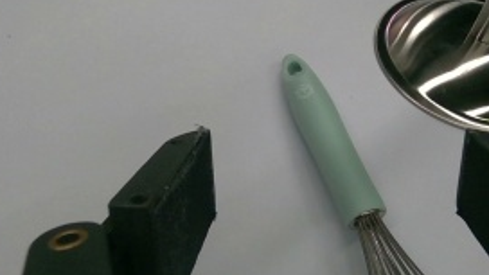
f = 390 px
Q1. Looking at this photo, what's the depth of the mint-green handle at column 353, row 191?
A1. Estimated at 19.2 cm.

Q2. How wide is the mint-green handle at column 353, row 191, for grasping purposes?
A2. I'd estimate 2.2 cm.

